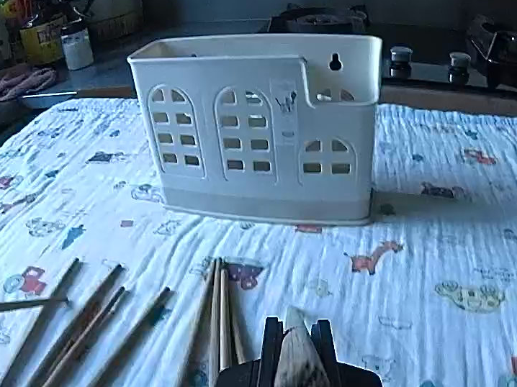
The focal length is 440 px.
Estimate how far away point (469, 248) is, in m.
0.339
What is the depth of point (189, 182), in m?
0.379
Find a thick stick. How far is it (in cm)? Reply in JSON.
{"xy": [74, 266], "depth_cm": 33.6}
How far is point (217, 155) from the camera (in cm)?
35.2
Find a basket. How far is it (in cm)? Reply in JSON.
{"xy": [262, 126], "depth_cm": 32.7}
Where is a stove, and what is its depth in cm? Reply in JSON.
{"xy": [486, 58], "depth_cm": 77.3}
